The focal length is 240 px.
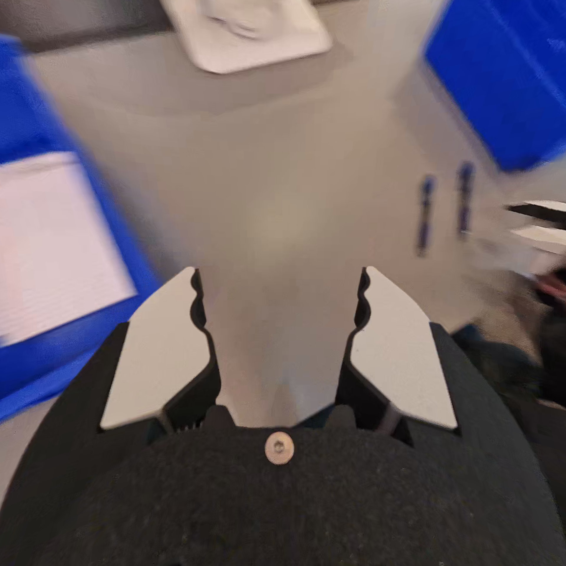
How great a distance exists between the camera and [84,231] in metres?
0.282

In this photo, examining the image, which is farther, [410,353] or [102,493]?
[410,353]

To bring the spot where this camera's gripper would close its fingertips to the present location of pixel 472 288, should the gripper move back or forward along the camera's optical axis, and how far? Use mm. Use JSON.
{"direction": "forward", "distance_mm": 204}

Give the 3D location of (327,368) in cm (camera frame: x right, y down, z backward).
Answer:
(5.5, 10.6, -29.6)

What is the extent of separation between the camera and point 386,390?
0.209 feet

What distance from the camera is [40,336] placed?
0.255 meters

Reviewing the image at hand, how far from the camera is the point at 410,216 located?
0.359 meters

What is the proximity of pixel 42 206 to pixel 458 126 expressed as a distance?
62.7 centimetres

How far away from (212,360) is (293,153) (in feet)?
1.163

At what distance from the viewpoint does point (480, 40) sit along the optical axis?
35.0cm

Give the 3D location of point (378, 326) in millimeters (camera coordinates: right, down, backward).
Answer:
(34, 16, -84)

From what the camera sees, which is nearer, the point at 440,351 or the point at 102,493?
the point at 102,493

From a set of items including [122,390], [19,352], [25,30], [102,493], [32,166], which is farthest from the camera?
[25,30]

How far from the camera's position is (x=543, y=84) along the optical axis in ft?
1.024

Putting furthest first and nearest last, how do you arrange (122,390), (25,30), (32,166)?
(25,30)
(32,166)
(122,390)

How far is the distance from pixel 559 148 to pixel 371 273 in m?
0.455

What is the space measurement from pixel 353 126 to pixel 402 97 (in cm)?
11.8

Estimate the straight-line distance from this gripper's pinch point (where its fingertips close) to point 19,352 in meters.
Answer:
0.307

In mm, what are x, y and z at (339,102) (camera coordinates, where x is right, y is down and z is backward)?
(92, -292, -383)

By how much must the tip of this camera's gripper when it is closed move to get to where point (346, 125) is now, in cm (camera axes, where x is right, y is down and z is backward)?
(10.1, -23.9, -23.2)

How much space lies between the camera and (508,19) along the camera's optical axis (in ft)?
1.456

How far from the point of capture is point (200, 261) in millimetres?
301

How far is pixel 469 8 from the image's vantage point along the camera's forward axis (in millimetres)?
345

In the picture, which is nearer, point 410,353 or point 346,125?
point 410,353

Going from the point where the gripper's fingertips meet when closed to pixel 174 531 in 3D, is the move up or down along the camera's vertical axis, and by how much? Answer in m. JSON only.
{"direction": "down", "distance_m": 0.050}

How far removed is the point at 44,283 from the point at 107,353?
28.5cm

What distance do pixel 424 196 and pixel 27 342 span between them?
1.779 ft
